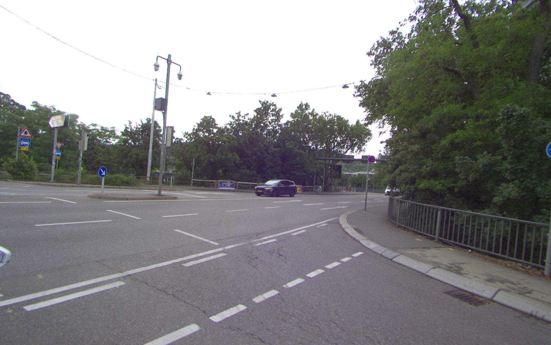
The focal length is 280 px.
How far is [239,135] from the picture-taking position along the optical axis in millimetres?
39848

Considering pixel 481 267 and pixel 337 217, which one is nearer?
pixel 481 267

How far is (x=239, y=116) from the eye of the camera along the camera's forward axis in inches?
1606

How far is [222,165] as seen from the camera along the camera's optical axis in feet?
119

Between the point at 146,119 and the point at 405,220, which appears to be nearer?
the point at 405,220

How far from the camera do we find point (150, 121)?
33630 millimetres

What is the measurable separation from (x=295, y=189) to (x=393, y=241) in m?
18.0

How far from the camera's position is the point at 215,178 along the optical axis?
3692 centimetres

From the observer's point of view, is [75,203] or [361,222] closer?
[75,203]

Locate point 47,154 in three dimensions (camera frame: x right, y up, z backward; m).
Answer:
(-24.38, 2.64, -30.10)

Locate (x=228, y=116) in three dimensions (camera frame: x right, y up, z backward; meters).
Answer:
(-6.84, 8.74, -40.38)

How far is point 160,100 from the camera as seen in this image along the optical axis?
1261 cm

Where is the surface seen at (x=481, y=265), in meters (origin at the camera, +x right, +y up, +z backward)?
(4.37, -1.75, -6.03)

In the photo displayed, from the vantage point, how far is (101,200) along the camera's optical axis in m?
10.3

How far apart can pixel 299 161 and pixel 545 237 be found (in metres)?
36.3

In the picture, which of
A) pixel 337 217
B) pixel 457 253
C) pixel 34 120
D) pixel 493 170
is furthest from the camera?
pixel 34 120

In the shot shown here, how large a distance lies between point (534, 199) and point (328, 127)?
40990 mm

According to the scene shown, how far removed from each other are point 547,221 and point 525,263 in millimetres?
1121

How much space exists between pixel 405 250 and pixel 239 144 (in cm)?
3513

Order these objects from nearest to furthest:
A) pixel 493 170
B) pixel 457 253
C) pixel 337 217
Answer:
pixel 457 253, pixel 493 170, pixel 337 217

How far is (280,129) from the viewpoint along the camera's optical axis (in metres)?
42.6

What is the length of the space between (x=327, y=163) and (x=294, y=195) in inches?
1197

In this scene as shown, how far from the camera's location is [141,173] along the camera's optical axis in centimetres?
3308
